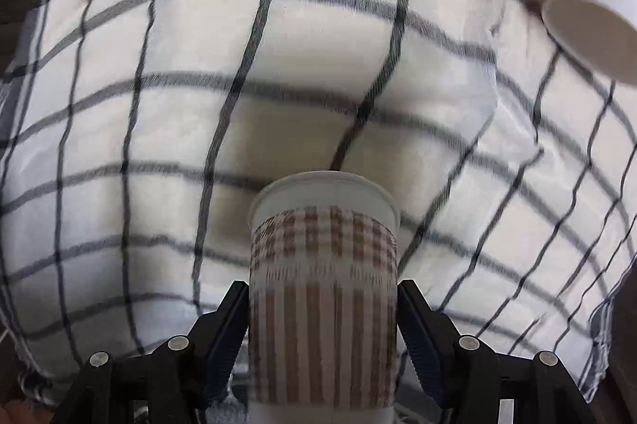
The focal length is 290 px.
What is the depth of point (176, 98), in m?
0.122
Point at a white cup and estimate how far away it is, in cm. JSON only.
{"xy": [322, 333], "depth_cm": 8.3}
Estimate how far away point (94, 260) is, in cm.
15.9
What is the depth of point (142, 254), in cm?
16.8
